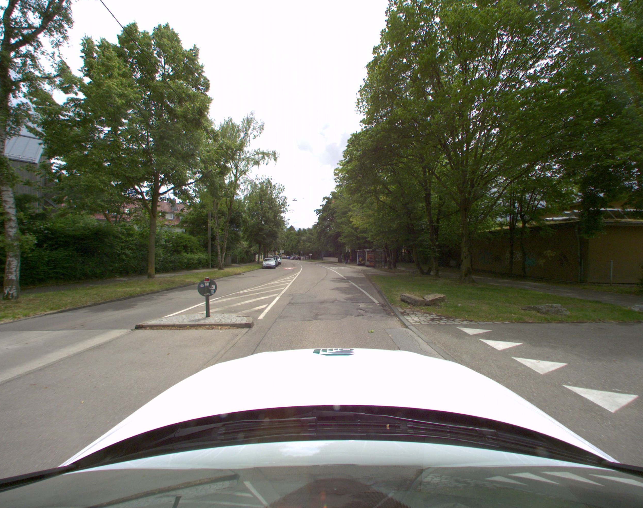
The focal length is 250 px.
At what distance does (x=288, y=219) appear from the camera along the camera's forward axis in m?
49.6

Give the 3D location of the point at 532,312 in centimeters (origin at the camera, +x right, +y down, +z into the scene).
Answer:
(536, 148, 611)

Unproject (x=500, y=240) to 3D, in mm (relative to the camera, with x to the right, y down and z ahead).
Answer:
(16305, -1234, 22003)

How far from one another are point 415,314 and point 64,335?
24.6 feet

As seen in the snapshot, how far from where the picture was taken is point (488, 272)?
21562mm

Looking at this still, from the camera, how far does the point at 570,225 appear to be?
15.3 metres

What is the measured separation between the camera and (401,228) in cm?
1841

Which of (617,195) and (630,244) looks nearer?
(617,195)

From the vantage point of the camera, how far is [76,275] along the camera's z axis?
12695 millimetres

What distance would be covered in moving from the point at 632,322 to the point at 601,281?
43.1 feet

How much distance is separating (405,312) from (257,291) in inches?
280

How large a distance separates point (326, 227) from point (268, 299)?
4607cm

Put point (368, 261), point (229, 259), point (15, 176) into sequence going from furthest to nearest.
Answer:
point (229, 259)
point (368, 261)
point (15, 176)

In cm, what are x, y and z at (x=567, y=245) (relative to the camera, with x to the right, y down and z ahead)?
(1614, -56, 1571)

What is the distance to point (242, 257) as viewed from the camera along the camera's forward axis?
46.9 meters

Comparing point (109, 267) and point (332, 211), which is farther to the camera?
point (332, 211)

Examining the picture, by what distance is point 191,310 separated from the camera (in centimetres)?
732

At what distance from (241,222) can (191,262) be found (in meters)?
10.6

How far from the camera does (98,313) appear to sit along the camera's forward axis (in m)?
7.12

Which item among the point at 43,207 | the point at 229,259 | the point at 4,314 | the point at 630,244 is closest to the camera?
the point at 4,314

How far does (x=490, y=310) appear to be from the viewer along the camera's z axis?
644 centimetres

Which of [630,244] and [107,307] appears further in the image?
[630,244]

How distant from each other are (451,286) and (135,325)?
12472mm
